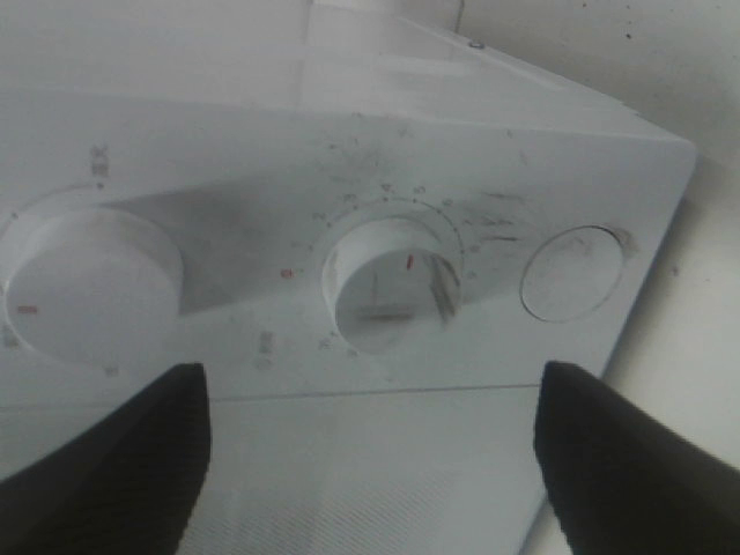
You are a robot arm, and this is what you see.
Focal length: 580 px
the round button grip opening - 35 millimeters
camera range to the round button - 185 millimeters
